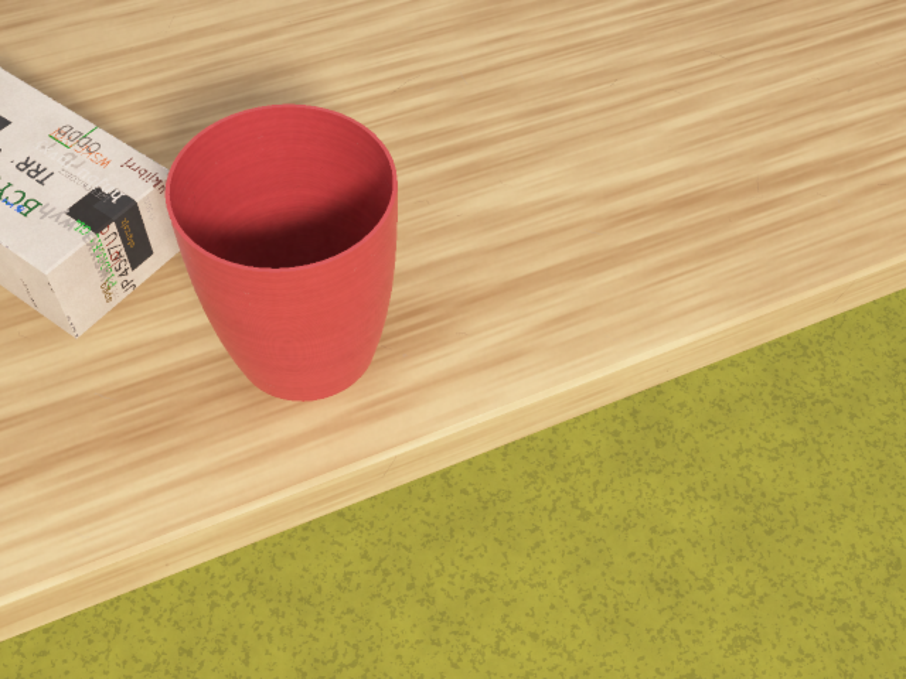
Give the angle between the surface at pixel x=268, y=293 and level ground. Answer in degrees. roughly 89°
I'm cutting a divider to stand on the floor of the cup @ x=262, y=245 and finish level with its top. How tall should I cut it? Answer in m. roughly 0.078 m
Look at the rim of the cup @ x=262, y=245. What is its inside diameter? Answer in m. roughly 0.067 m
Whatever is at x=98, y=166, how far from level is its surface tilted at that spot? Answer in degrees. roughly 0°
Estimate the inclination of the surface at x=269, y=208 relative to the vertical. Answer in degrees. roughly 6°
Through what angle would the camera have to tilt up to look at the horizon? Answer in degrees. roughly 55°
